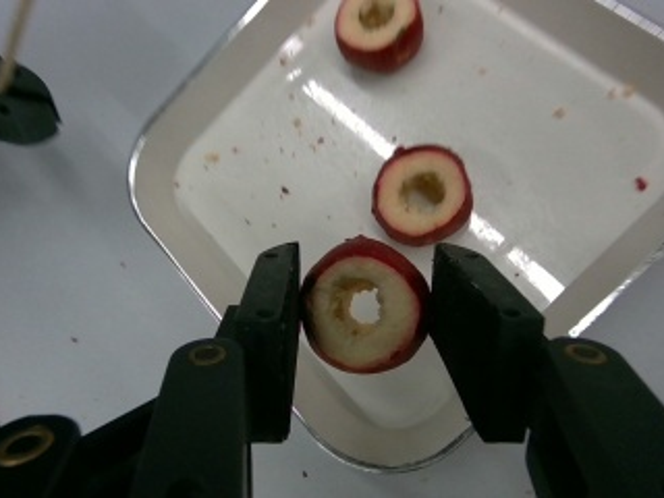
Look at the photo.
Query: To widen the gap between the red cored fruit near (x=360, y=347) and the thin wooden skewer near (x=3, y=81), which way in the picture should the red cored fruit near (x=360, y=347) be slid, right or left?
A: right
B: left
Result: A
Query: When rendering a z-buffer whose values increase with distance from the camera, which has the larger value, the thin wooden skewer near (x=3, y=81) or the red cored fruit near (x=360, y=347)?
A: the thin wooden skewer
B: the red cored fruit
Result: A
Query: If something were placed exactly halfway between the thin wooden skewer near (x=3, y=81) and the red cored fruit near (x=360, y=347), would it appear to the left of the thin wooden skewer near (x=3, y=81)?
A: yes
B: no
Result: B
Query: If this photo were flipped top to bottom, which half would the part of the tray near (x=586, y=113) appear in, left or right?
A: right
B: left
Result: A
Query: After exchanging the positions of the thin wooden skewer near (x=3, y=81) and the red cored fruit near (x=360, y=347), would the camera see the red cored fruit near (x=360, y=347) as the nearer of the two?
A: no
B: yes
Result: A
